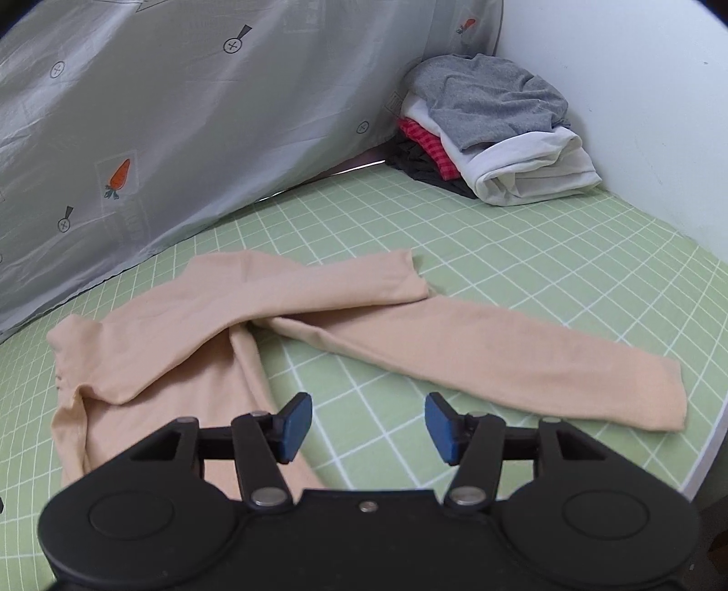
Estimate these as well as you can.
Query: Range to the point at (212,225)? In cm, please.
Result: 53.1 centimeters
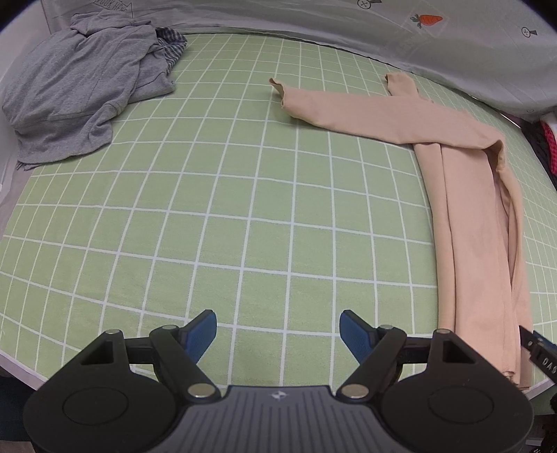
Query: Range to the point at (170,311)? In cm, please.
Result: 18.8 centimeters
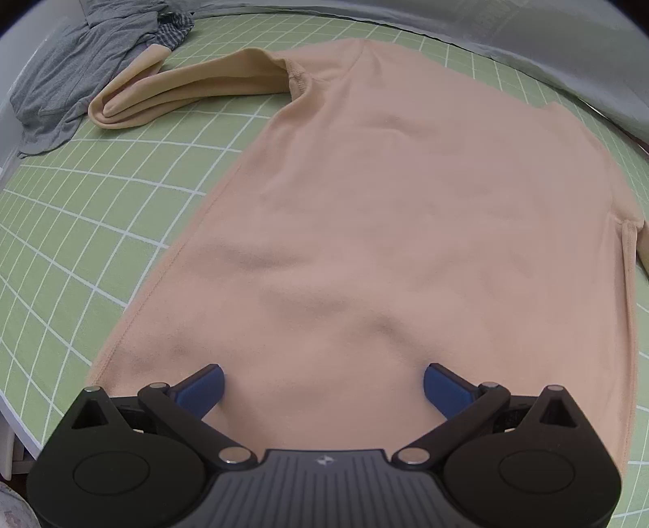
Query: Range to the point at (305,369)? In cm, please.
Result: 14.8 centimeters
